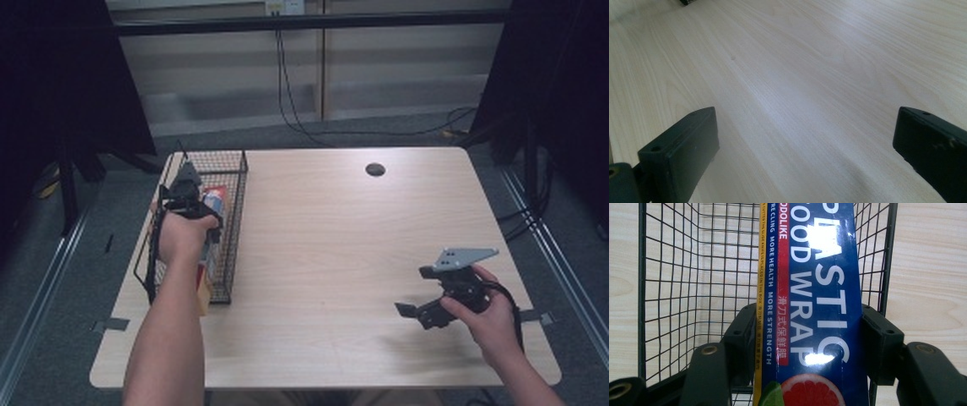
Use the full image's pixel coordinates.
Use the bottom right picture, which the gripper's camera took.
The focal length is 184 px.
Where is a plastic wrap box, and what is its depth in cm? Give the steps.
Position in the image: (811, 288)
Endpoints: (764, 304), (861, 304)
Size in pixels = 861 - 764 = 97 px
Physical size ~ 4.3 cm
Distance = focal length * physical size / size in pixels = 184 * 4.3 / 97 = 8.2 cm
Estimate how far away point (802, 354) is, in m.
0.073
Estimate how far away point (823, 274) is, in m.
0.083
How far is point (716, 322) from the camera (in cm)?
18.7
